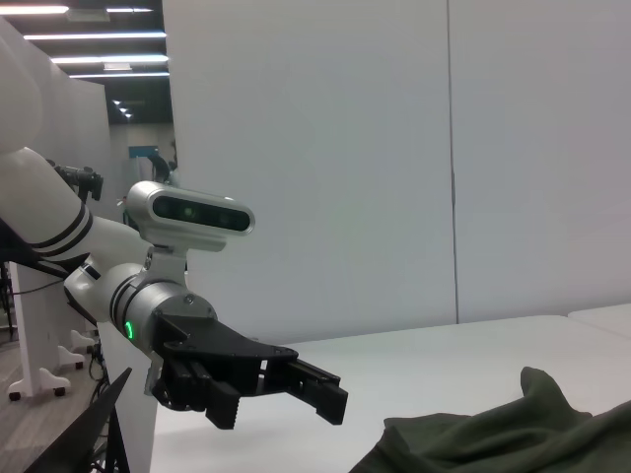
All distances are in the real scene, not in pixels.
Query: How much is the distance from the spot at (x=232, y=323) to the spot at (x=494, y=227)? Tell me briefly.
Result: I'd say 413 millimeters.
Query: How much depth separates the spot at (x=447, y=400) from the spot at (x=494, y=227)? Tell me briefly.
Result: Depth difference is 296 millimeters.
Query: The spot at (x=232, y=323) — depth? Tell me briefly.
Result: Its depth is about 833 millimeters.
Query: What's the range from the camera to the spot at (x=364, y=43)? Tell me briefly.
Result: About 823 millimeters.
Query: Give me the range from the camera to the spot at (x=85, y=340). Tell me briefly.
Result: 3700 millimeters, roughly.
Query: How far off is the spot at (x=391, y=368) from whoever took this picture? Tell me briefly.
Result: 711 millimeters or so.
